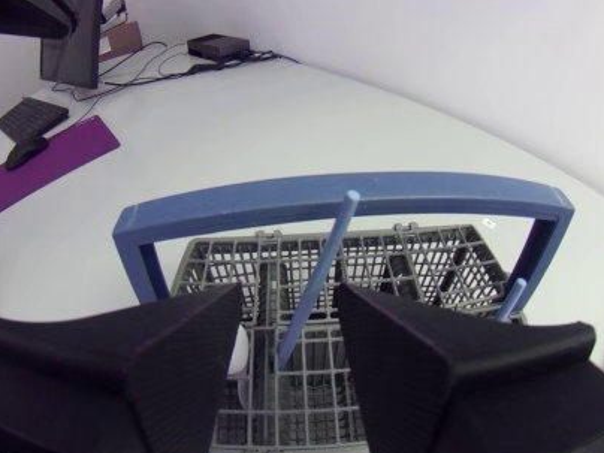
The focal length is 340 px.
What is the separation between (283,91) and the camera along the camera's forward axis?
744 mm

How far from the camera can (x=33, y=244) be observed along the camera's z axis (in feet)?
1.304

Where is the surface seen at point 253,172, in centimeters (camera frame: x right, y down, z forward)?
(-7.3, -8.1, 50.6)

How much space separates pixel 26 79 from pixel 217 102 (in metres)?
2.164

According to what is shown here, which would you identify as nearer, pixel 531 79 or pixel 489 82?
pixel 531 79

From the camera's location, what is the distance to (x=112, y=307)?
0.331m

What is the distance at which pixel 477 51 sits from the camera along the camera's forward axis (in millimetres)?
528

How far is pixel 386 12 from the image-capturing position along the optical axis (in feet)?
2.051

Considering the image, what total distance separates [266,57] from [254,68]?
0.078 meters

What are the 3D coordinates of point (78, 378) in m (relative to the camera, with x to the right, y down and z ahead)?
(-0.037, 0.027, 0.044)

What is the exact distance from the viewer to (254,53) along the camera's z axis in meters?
0.960

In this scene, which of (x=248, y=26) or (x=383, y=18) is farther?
(x=248, y=26)

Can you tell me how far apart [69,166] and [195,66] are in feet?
1.721

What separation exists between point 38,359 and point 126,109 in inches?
33.61

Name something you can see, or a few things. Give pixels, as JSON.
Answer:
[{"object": "thin blue-stemmed utensil", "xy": [316, 278]}]

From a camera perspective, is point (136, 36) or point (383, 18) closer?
point (383, 18)

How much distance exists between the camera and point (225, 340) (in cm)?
11.0

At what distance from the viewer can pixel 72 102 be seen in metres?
0.830
